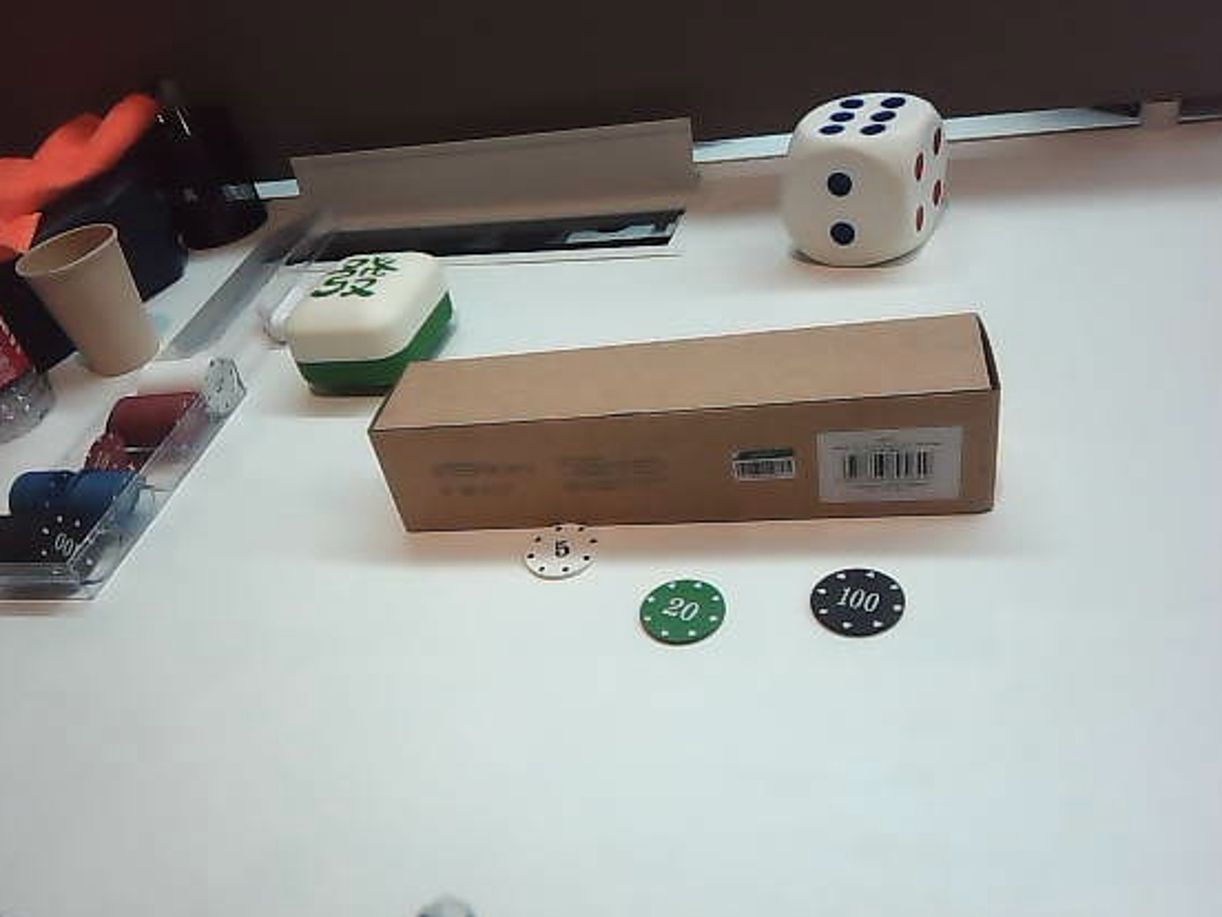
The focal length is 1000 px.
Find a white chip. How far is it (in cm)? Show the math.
Pixel: (558, 552)
Edges: (525, 552), (594, 552)
Span in pixels = 594 - 525 = 69 px
Physical span ~ 3.5 cm
Depth = focal length * physical span / span in pixels = 1000 * 3.5 / 69 = 50.7 cm
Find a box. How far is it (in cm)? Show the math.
Pixel: (868, 419)
Edges: (370, 434), (996, 412)
Span in pixels = sqrt((996 - 370)**2 + (434 - 412)**2) = 626 px
Physical span ~ 29.0 cm
Depth = focal length * physical span / span in pixels = 1000 * 29.0 / 626 = 46.3 cm
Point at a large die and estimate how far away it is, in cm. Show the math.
Pixel: (868, 153)
Edges: (864, 94), (864, 264)
Span in pixels = 264 - 94 = 170 px
Physical span ~ 10.8 cm
Depth = focal length * physical span / span in pixels = 1000 * 10.8 / 170 = 63.5 cm
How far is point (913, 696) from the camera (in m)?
0.396
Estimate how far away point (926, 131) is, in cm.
61.1
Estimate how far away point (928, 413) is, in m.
0.435
